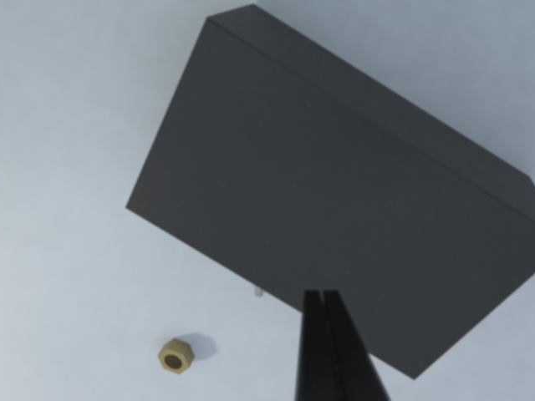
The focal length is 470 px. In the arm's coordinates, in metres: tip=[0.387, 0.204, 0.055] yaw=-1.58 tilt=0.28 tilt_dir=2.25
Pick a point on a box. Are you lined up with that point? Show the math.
Box: at (338, 190)
Where the gripper would land: (341, 211)
Offset right in the image ≈ -0.001 m
Offset up in the image ≈ 0.009 m
Image right, in the arm's axes = (cos(yaw), sin(yaw)) = (cos(-1.58), sin(-1.58)) = (-0.009, -1.000)
Image up, in the arm's axes = (-sin(yaw), cos(yaw)) = (1.000, -0.009)
Move = offset right × image right + offset up × image up = -0.001 × (-0.009, -1.000) + 0.009 × (1.000, -0.009) = (0.009, 0.001) m
Target = tip + move = (0.387, 0.204) + (0.009, 0.001) = (0.396, 0.205) m
Distance to move = √(0.009² + 0.001²) = 0.009 m
Lined up (within 0.02 m)? 0.009 < 0.02, so yes
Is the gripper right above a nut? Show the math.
Nut: at (174, 360)
Where the gripper would land: (341, 211)
Offset right in the image ≈ -0.108 m
Offset up in the image ≈ -0.152 m
Image right, in the arm's axes = (cos(yaw), sin(yaw)) = (cos(-1.58), sin(-1.58)) = (-0.009, -1.000)
Image up, in the arm's axes = (-sin(yaw), cos(yaw)) = (1.000, -0.009)
Move = offset right × image right + offset up × image up = -0.108 × (-0.009, -1.000) + (-0.152) × (1.000, -0.009) = (-0.151, 0.109) m
Target = tip + move = (0.387, 0.204) + (-0.151, 0.109) = (0.236, 0.313) m
Distance to move = √((-0.151)² + 0.109²) = 0.186 m
Lined up (within 0.02 m)? 0.186 ≥ 0.02, so no
